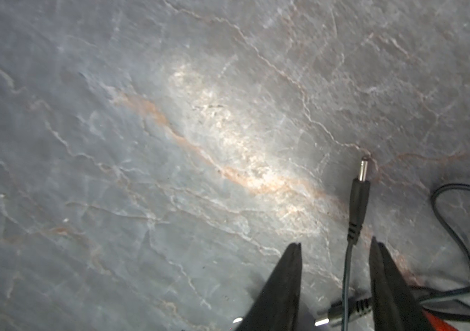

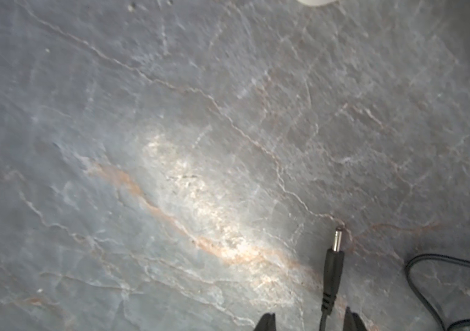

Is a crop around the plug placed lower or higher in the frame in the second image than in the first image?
lower

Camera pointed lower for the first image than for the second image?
yes

